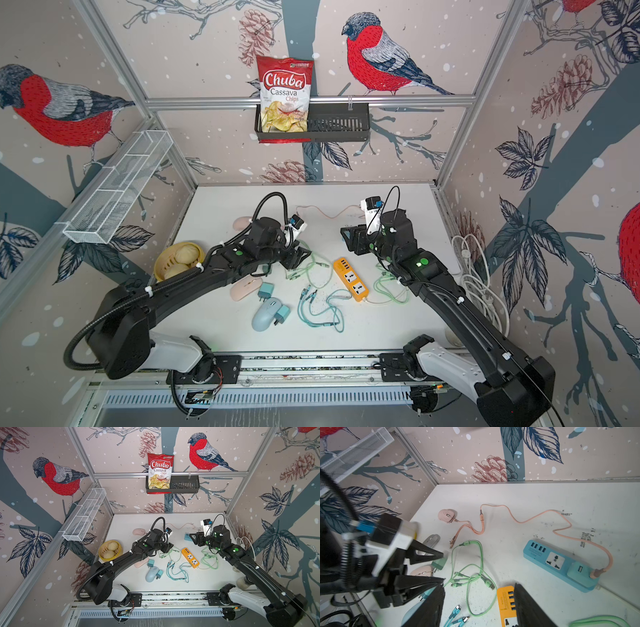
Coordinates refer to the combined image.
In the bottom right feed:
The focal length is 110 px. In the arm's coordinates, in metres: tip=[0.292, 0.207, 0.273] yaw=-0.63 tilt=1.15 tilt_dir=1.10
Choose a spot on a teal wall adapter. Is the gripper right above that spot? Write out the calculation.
Teal wall adapter: at (579, 572)
Where the gripper would land: (511, 609)
Error right in the image ~ 0.146 m
Error up in the image ~ 0.051 m
Image right, in the arm's axes = (cos(yaw), sin(yaw)) = (cos(-0.63), sin(-0.63)) = (0.808, -0.589)
Image up, in the arm's axes = (-sin(yaw), cos(yaw)) = (0.589, 0.808)
Move = error right * image right + error up * image up = 0.146 * (0.808, -0.589) + 0.051 * (0.589, 0.808) = (0.148, -0.045) m
New position = tip + move = (0.292, 0.207) + (0.148, -0.045) = (0.440, 0.162) m
Distance to move = sqrt(0.148**2 + (-0.045)**2) = 0.155 m
Lined up (within 0.02 m)? 0.155 >= 0.02, so no
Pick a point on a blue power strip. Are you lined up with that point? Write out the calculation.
Blue power strip: at (543, 556)
Where the gripper would land: (511, 609)
Error right in the image ~ 0.103 m
Error up in the image ~ 0.107 m
Image right, in the arm's axes = (cos(yaw), sin(yaw)) = (cos(-0.63), sin(-0.63)) = (0.808, -0.589)
Image up, in the arm's axes = (-sin(yaw), cos(yaw)) = (0.589, 0.808)
Move = error right * image right + error up * image up = 0.103 * (0.808, -0.589) + 0.107 * (0.589, 0.808) = (0.146, 0.026) m
New position = tip + move = (0.292, 0.207) + (0.146, 0.026) = (0.438, 0.233) m
Distance to move = sqrt(0.146**2 + 0.026**2) = 0.148 m
Lined up (within 0.02 m)? 0.148 >= 0.02, so no
